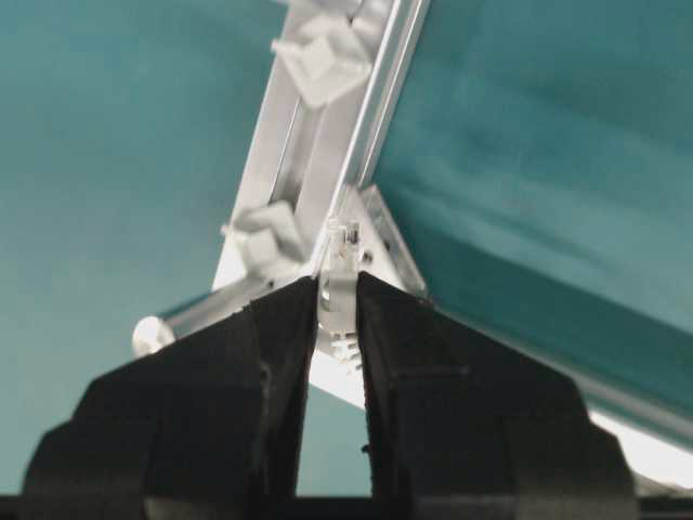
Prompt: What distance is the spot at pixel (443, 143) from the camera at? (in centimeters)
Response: 20.4

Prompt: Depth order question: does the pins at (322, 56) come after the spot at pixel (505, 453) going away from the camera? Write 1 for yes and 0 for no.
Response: 1

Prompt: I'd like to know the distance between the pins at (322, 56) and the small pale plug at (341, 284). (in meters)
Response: 0.060

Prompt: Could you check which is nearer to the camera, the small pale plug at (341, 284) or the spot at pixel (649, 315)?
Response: small pale plug at (341, 284)

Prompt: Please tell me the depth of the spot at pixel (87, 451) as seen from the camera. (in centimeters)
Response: 7.1

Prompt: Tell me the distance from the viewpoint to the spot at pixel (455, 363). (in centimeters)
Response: 9.2

